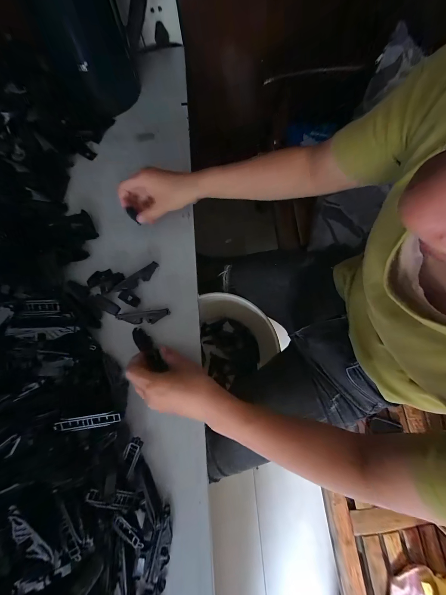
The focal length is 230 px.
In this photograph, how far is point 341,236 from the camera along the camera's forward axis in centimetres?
53.4

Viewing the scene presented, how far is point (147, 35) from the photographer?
1.679 feet

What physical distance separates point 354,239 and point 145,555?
0.628 metres

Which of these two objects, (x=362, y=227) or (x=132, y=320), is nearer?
(x=132, y=320)

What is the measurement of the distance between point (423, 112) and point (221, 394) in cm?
34.1

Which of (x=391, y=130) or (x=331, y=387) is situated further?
(x=331, y=387)

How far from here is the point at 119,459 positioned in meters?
0.305

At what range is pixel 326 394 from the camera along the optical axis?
443 mm

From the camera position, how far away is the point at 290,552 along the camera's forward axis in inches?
31.73

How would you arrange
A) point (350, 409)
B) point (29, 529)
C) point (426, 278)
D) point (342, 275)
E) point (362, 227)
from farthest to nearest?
point (362, 227), point (350, 409), point (342, 275), point (29, 529), point (426, 278)

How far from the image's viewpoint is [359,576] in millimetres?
493

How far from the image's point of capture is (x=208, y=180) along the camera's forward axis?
0.357 m

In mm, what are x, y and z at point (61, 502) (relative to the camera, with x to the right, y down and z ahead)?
(-188, 238, 273)

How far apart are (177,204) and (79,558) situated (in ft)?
1.521

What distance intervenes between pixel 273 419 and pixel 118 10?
75.1 centimetres

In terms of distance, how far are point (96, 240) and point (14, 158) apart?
186 mm

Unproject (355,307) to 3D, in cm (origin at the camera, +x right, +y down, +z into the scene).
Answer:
(20.7, 1.5, 36.5)

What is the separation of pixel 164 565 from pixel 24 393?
0.896ft

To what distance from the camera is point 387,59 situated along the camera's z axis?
490 millimetres

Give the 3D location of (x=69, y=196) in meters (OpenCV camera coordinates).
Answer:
(-0.275, -0.181, 0.419)

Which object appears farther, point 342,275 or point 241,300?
point 241,300

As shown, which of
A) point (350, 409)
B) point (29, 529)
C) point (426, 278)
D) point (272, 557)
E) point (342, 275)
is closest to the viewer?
point (426, 278)

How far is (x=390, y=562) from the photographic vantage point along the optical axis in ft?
1.638
